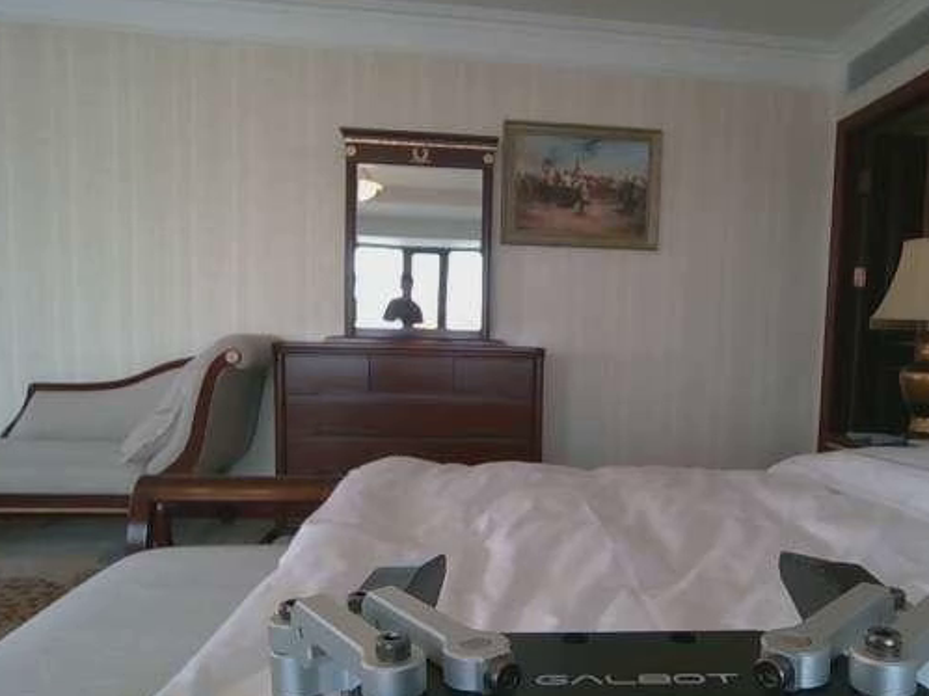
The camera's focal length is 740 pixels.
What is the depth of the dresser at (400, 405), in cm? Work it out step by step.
True span ~ 113.0 cm
Opposite edges: (277, 407), (541, 403)
Apparent span = sqrt((541 - 277)**2 + (407 - 403)**2) = 264 px
Distance = focal length * true span / apparent span = 740 * 113.0 / 264 = 316.7 cm
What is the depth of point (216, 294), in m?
3.491
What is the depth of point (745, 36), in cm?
371.7
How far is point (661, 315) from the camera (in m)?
3.841
